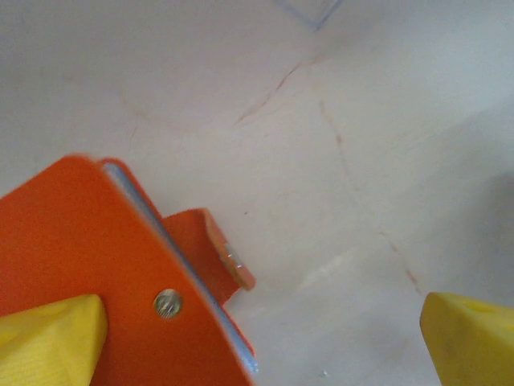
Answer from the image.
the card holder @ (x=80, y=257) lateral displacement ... Left: 52 mm.
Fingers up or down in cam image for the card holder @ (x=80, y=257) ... Up.
